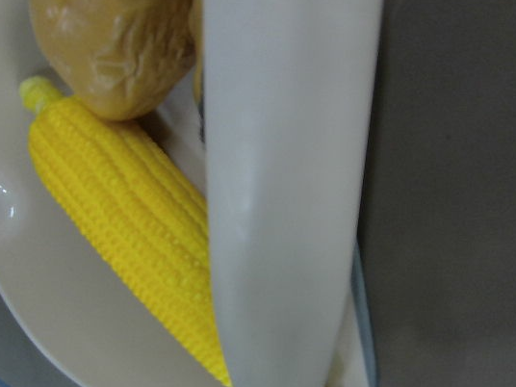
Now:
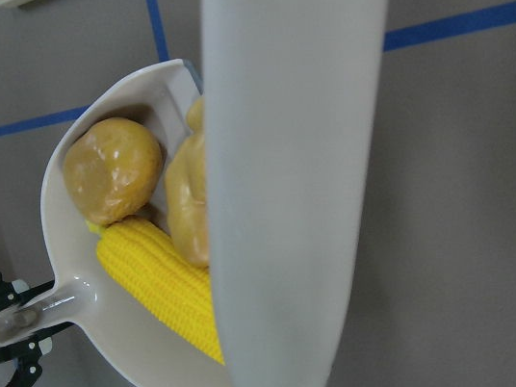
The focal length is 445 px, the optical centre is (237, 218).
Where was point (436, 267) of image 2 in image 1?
out of view
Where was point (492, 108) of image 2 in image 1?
out of view
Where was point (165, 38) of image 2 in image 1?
out of view
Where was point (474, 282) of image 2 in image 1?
out of view
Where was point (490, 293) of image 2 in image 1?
out of view
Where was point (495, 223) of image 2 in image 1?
out of view
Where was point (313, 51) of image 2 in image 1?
out of view
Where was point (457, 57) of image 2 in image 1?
out of view
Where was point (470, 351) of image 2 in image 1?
out of view
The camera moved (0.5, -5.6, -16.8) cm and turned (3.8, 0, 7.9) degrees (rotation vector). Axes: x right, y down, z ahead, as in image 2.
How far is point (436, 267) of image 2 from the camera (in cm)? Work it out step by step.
In image 1: out of view, so can't triangulate
Depth ≈ 27.1 cm
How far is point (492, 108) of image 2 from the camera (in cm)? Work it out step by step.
In image 1: out of view, so can't triangulate
Depth ≈ 23.1 cm
